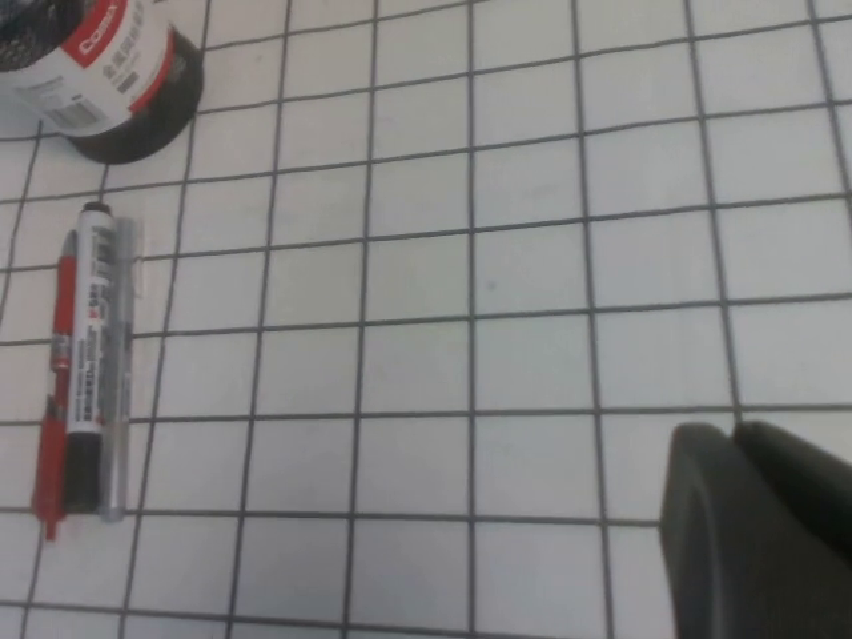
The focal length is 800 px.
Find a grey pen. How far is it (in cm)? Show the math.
Location: (120, 360)
Edge pixels: (112, 521), (124, 219)
Apparent size = √((124 − 112)² + (521 − 219)²) = 302 px
Actual size ≈ 15.1 cm
Depth = focal length × actual size / apparent size = 800 × 15.1 / 302 = 40.0 cm
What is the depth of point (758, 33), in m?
0.338
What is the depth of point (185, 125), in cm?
42.0
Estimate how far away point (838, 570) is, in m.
0.070
